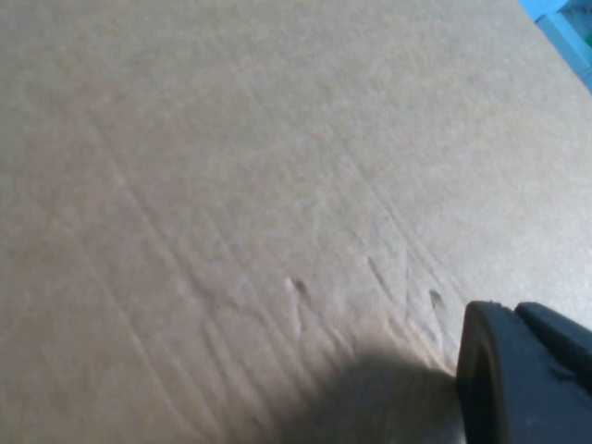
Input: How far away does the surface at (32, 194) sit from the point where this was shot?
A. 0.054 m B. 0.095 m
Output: B. 0.095 m
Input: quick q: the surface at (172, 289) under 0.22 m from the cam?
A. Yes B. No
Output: A. Yes
